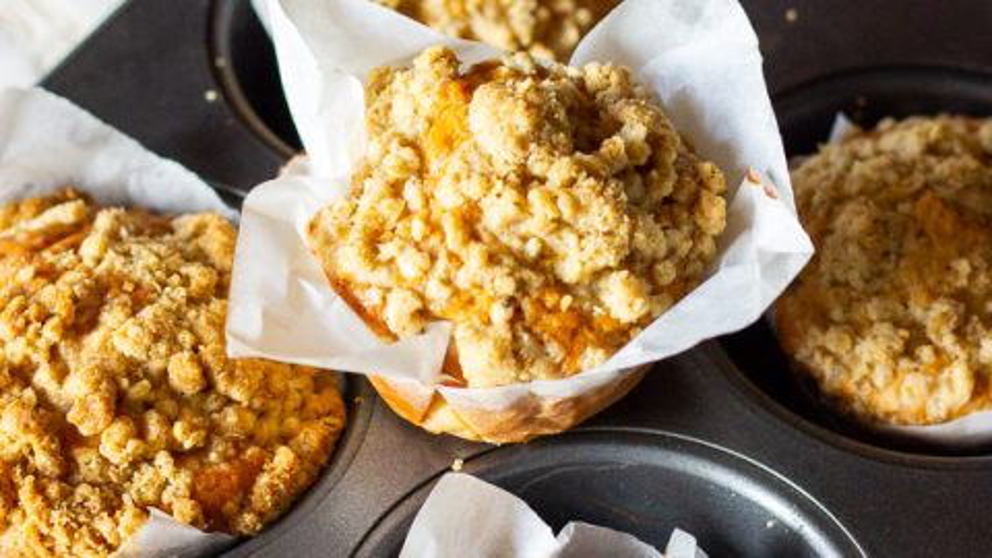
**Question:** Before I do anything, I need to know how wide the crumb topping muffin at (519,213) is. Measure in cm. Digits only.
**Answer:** 8

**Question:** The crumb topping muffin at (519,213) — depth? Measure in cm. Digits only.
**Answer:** 35

